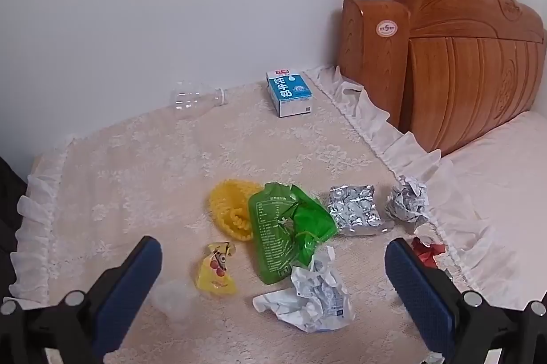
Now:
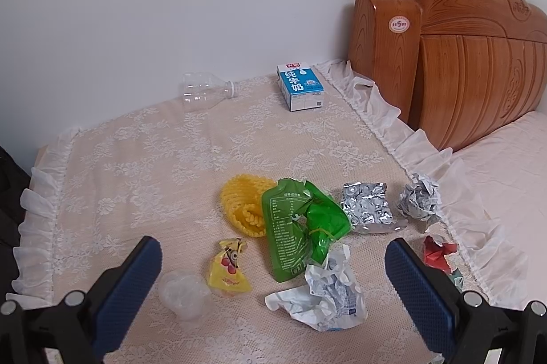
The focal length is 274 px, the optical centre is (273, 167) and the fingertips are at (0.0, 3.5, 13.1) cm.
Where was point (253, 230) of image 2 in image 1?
[241, 234]
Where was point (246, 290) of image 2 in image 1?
[234, 292]
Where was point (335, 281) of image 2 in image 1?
[322, 282]
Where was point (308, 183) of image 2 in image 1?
[294, 187]
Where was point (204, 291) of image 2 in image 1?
[192, 293]
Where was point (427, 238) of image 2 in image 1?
[414, 240]
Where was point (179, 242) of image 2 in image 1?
[169, 246]
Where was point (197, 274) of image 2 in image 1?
[186, 277]
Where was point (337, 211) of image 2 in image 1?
[323, 214]
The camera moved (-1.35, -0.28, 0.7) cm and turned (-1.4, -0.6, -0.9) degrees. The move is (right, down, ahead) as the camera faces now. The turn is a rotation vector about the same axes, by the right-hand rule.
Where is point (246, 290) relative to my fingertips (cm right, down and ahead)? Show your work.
Match in image 1: (234, 292)
Lens distortion: too large to triangulate
Estimated depth ~ 27.5 cm
Right of the camera ~ -2.9 cm
Down from the camera ~ 13.3 cm
Offset = (right, down, depth) - fingertips = (-2.9, 13.3, 27.5) - (0.0, 3.5, 13.1) = (-2.9, 9.8, 14.4) cm
Is that point where the fingertips would close? no
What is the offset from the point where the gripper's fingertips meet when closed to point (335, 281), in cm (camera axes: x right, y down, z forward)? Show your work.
Match in image 1: (322, 282)
Lens distortion: too large to triangulate
Estimated depth ~ 25.5 cm
Right of the camera ~ 6.3 cm
Down from the camera ~ 11.5 cm
Offset = (right, down, depth) - fingertips = (6.3, 11.5, 25.5) - (0.0, 3.5, 13.1) = (6.3, 8.0, 12.4) cm
Is that point where the fingertips would close? no
